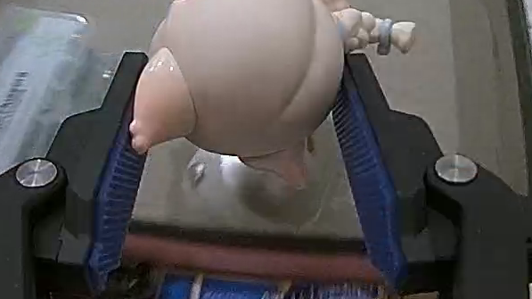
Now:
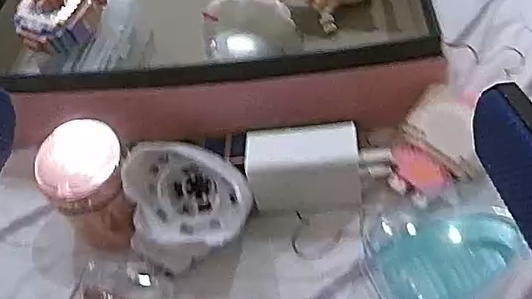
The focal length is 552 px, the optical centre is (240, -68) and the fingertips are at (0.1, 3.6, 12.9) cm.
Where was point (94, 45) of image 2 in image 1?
[21, 101]
